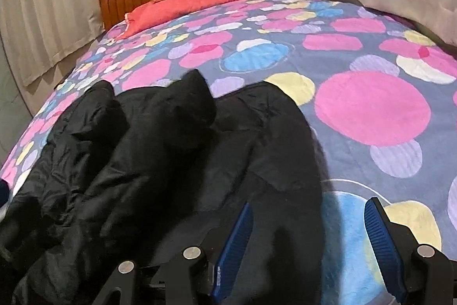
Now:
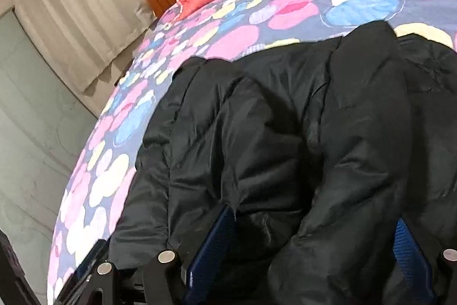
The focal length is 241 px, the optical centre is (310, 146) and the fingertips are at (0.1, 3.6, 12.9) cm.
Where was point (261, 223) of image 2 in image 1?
[73, 206]
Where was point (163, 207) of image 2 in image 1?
[42, 187]
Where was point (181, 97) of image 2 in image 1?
[70, 114]
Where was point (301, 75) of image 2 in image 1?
[142, 113]
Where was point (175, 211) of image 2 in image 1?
[47, 192]
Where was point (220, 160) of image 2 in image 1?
[76, 164]
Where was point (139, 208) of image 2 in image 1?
[32, 186]
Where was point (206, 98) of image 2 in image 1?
[81, 120]
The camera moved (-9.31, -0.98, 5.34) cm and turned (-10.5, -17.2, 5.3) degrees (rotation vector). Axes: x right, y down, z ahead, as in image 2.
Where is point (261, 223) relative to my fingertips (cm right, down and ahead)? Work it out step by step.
Same point in image 1: (73, 206)
Lens distortion: too large to triangulate
Estimated depth ≈ 11.1 cm
Right of the camera ≈ -2.4 cm
Down from the camera ≈ 3.7 cm
Offset = (right, down, depth) − fingertips = (-2.4, 3.7, 11.1) − (0.1, 3.6, 12.9) = (-2.5, 0.1, -1.8) cm
Would the fingertips close on that exact spot? maybe
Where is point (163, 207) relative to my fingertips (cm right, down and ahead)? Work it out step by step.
Same point in image 1: (42, 187)
Lens distortion: too large to triangulate
Estimated depth ≈ 11.6 cm
Right of the camera ≈ -8.4 cm
Down from the camera ≈ 3.5 cm
Offset = (right, down, depth) − fingertips = (-8.4, 3.5, 11.6) − (0.1, 3.6, 12.9) = (-8.5, -0.1, -1.3) cm
Would the fingertips close on that exact spot? no
